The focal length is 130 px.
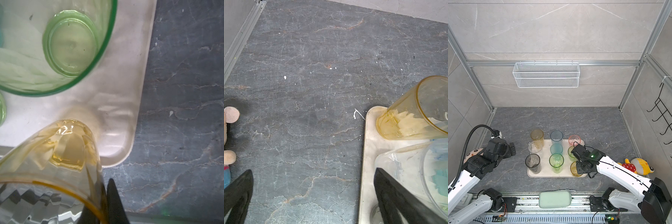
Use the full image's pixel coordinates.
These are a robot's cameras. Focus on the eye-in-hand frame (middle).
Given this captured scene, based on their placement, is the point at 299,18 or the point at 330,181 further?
the point at 299,18

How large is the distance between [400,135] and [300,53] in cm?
30.7

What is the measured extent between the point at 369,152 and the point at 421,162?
0.137m

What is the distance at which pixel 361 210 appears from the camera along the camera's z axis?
26.0 cm

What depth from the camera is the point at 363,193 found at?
0.270 meters

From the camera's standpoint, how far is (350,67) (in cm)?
36.2

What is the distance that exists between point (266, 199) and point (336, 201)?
0.453ft

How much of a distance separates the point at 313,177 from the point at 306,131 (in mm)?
90

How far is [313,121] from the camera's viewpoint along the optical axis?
29.6 cm

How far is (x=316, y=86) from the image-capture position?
32.4 centimetres

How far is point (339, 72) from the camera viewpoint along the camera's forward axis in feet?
1.151

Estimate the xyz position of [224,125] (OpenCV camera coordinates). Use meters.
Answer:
(-0.211, 0.024, 0.206)

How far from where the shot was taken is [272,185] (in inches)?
9.41

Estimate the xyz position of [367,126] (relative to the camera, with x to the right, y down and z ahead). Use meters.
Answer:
(0.070, 0.031, 0.313)

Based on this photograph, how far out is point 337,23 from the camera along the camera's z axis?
16.04 inches

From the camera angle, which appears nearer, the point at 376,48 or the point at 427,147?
the point at 427,147

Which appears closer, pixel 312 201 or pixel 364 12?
pixel 312 201
